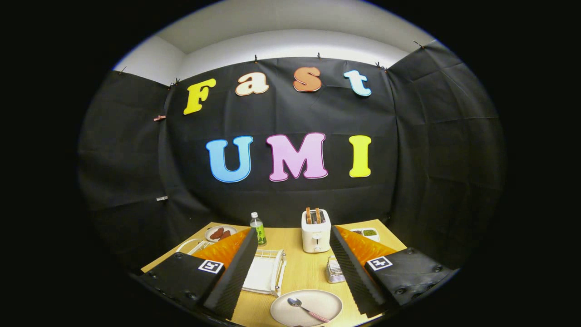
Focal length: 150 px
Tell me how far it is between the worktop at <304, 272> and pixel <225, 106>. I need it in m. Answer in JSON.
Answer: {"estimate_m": 1.096}
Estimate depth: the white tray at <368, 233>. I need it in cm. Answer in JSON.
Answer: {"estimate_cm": 63.1}
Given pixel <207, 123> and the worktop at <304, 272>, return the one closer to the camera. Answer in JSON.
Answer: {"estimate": "worktop at <304, 272>"}
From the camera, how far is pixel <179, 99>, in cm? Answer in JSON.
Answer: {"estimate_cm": 77.1}
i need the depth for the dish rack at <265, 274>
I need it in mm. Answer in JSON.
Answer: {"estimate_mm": 414}
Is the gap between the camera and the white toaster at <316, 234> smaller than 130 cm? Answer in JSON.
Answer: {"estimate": true}
